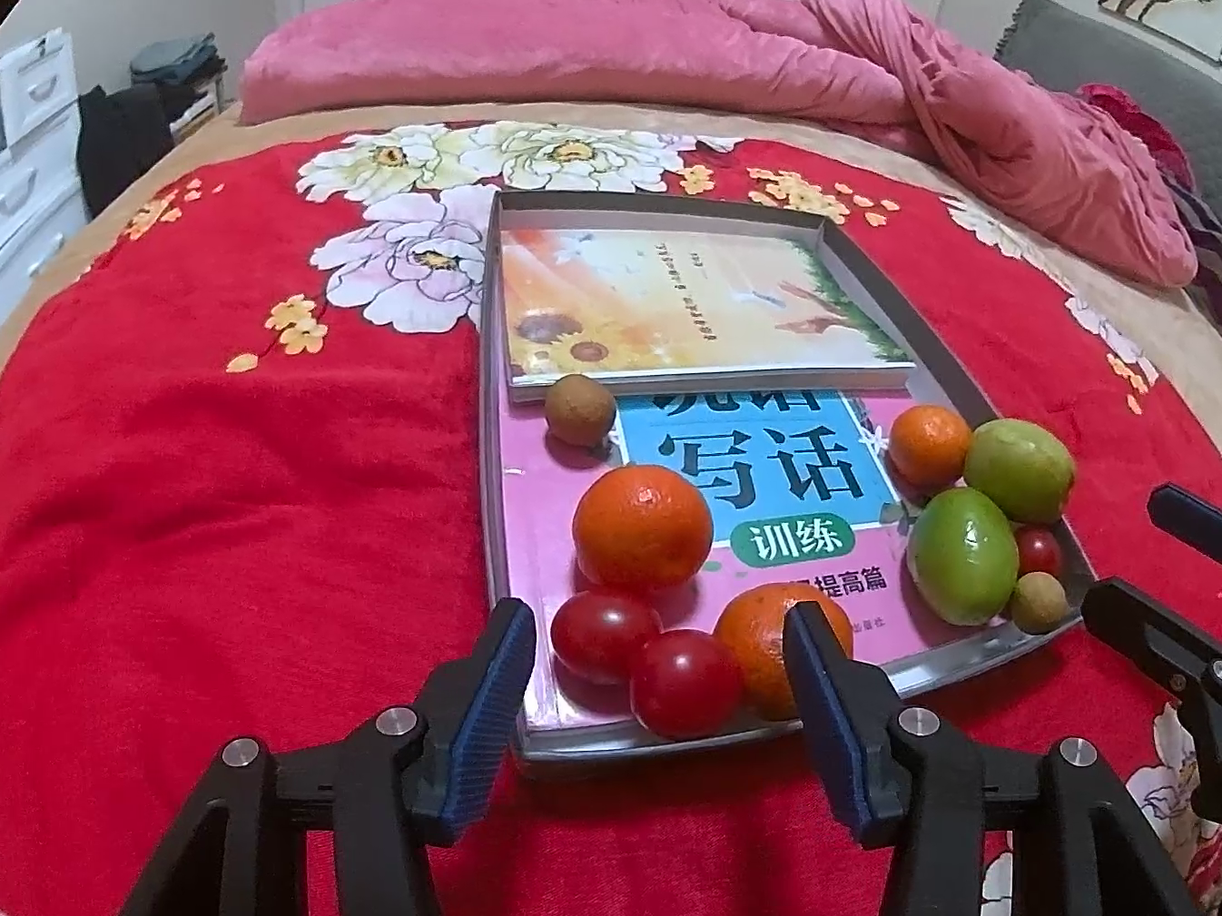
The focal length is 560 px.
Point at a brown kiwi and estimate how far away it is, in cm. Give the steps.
Location: (576, 410)
Edges: (544, 405), (614, 422)
Span in the image = √((614 − 544)² + (422 − 405)²) = 72 px
Actual span ≈ 2.6 cm
Depth = focal length × actual span / span in the image = 560 × 2.6 / 72 = 20.2 cm
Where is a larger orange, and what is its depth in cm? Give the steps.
Location: (643, 527)
Edges: (572, 529), (713, 529)
Span in the image = 713 − 572 = 141 px
Actual span ≈ 4.0 cm
Depth = focal length × actual span / span in the image = 560 × 4.0 / 141 = 15.9 cm
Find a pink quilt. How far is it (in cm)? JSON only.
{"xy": [675, 54], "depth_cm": 54.7}
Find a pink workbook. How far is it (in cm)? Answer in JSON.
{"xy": [765, 471], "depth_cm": 22.0}
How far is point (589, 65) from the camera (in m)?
0.523
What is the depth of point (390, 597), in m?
0.162
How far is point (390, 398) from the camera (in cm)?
20.4
